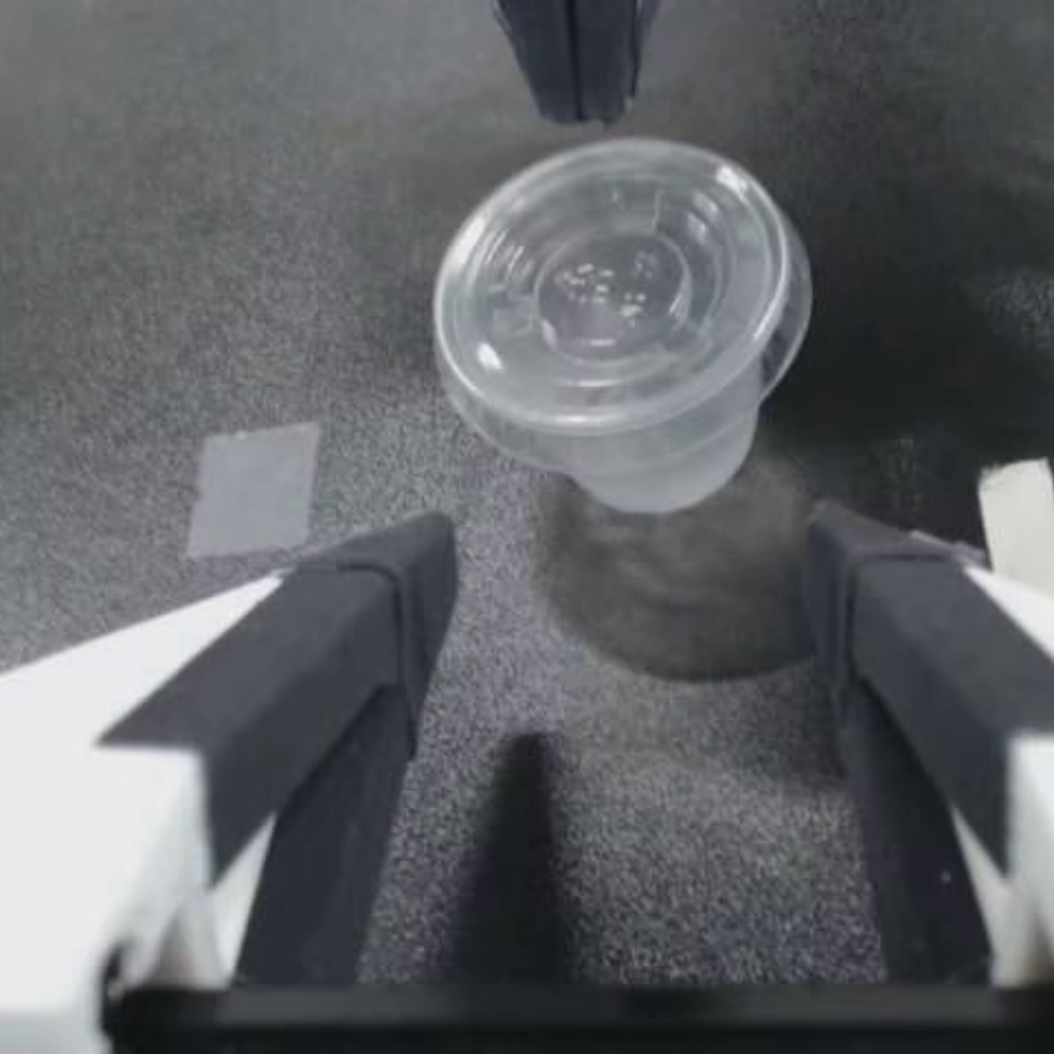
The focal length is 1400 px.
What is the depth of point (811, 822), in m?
0.164
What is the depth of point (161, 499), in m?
0.209
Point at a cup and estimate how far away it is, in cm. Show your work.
Pixel: (618, 308)
Endpoints: (539, 467), (698, 149)
Span in pixels = √((698 − 539)² + (467 − 149)²) = 356 px
True span ≈ 4.2 cm
Distance from the camera = focal length × true span / span in pixels = 1400 × 4.2 / 356 = 16.5 cm
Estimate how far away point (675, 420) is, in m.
0.153
